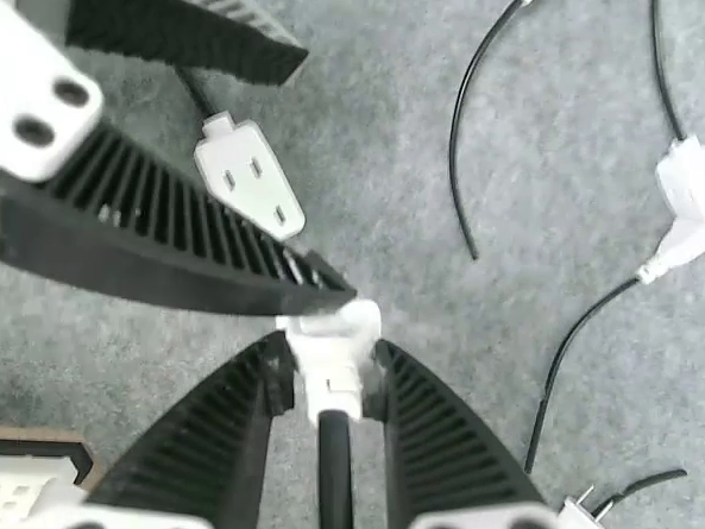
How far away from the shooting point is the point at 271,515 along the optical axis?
0.28 m

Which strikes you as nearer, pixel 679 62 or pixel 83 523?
pixel 83 523

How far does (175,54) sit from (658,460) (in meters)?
0.34

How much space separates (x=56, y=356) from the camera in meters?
0.24

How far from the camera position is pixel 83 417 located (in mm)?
247

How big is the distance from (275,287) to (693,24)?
0.29 m

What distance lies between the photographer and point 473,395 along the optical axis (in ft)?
0.94

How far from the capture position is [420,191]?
0.26 metres

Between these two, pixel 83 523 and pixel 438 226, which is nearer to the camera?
pixel 83 523

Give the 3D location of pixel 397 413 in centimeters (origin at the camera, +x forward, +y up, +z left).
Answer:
(10.6, -2.9, -0.9)

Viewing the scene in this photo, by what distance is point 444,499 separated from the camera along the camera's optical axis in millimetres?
83

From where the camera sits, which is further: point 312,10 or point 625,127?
point 625,127

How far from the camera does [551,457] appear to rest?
11.97 inches

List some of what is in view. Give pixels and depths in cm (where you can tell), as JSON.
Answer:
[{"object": "black cord", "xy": [334, 490]}, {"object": "outlet socket", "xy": [249, 181], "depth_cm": 23.5}]

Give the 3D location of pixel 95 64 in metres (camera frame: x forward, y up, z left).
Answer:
(0.224, 0.082, 0.106)

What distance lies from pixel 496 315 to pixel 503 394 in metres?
0.04

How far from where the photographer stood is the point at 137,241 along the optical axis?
91 mm

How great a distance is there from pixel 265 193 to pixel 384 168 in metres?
0.06
